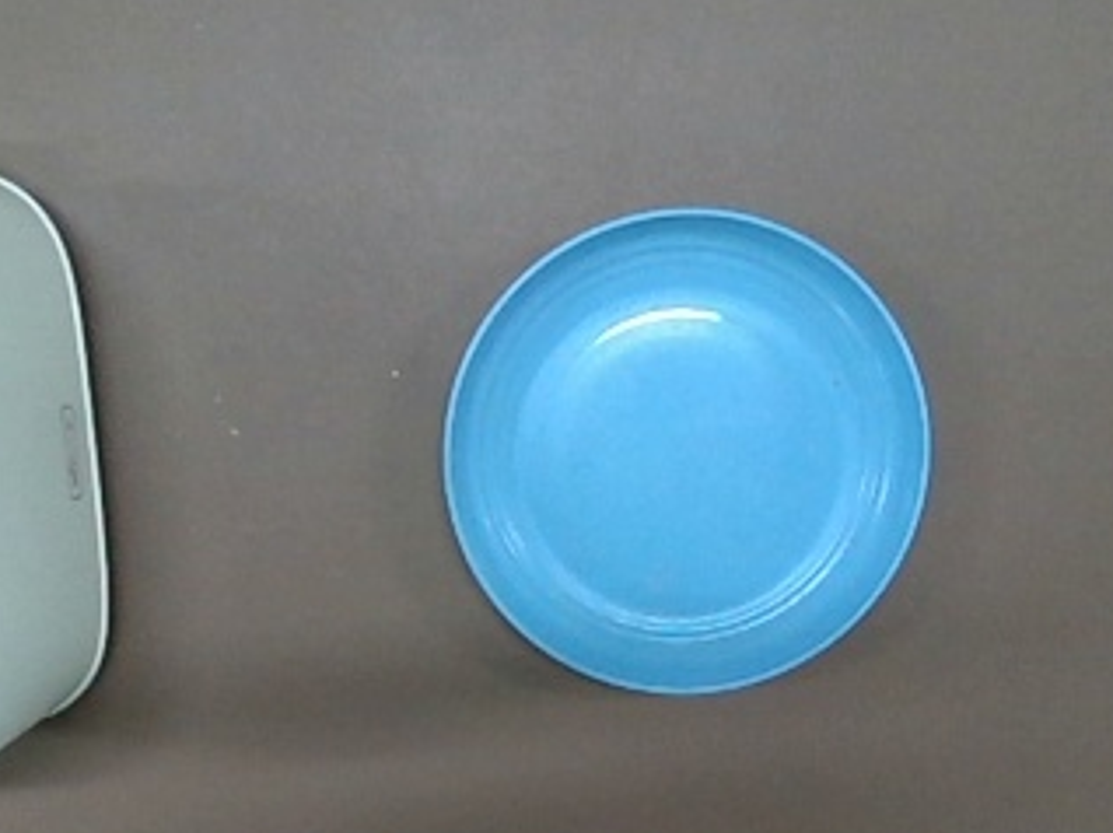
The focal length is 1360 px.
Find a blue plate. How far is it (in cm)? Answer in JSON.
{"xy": [691, 407], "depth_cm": 56.8}
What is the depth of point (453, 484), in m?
0.556
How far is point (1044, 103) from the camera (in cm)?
55.1
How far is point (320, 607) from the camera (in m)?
0.589
